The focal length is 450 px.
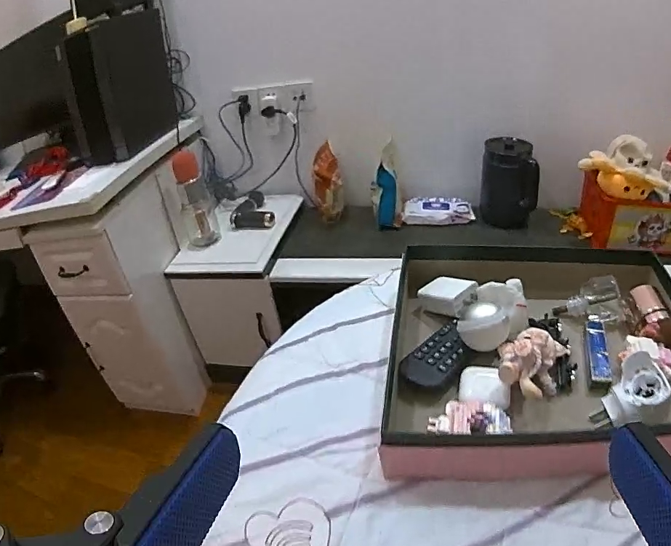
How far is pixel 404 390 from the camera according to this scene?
0.37 meters

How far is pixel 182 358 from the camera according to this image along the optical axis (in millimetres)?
1224

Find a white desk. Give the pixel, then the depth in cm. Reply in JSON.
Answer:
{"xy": [67, 226], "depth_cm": 90.8}

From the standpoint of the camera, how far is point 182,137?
1204 millimetres

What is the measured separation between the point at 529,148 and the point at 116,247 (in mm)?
1039

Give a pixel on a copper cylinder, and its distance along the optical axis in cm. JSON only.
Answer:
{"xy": [653, 314], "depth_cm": 33.8}

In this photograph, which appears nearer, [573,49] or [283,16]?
[573,49]

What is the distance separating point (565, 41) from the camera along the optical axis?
94.6 cm

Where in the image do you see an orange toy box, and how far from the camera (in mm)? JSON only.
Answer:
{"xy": [642, 219], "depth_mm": 928}

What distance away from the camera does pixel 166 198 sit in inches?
44.54

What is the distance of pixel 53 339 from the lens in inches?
66.49

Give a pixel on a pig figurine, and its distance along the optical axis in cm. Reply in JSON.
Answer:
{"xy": [529, 357], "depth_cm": 31.4}

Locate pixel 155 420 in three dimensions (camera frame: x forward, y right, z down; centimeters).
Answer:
(128.6, -58.3, 44.6)

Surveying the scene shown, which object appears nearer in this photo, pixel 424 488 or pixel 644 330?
pixel 424 488

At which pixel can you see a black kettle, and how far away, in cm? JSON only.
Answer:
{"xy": [507, 183], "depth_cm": 105.9}

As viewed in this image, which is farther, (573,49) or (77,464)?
(77,464)

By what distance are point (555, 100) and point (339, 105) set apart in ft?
1.94

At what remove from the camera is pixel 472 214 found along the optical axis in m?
1.19

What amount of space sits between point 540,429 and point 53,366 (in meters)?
1.83

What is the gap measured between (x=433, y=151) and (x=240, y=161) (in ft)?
1.90

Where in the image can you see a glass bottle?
(598, 299)

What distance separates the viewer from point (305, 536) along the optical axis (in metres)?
0.28

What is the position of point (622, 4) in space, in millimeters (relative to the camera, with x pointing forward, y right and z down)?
(838, 702, -726)
